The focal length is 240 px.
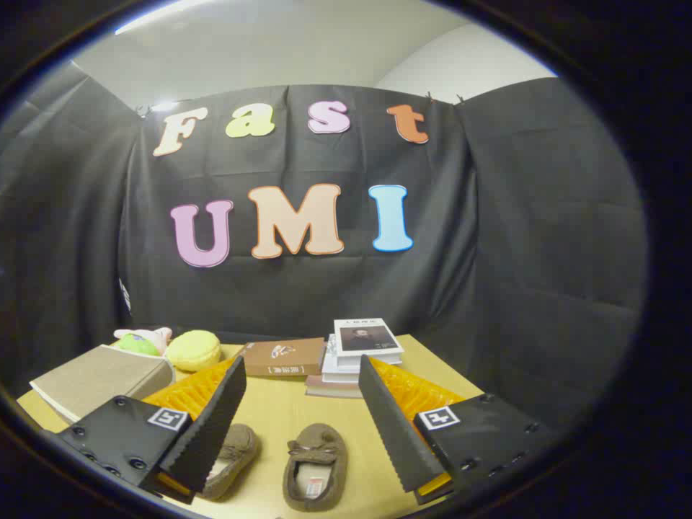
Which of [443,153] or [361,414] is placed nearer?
[361,414]

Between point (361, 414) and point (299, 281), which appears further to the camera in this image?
point (299, 281)

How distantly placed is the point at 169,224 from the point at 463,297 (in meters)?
1.45

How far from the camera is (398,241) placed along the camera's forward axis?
99.1 cm

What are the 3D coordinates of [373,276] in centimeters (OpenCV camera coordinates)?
(11.8, 8.0, 98.4)

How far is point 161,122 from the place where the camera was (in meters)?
0.80

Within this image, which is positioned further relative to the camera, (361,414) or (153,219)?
(153,219)

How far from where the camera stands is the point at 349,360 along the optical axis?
1.703 feet

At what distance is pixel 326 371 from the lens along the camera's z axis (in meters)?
0.49

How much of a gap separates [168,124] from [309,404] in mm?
1585

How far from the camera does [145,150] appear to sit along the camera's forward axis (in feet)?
2.62

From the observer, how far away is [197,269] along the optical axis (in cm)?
88.7

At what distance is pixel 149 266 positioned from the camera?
84.1 centimetres

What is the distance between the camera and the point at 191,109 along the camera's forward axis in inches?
32.58

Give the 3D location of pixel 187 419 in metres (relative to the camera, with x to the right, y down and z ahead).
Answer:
(-0.054, 0.067, 0.051)

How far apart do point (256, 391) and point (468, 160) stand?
1362 mm

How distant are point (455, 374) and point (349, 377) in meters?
0.32
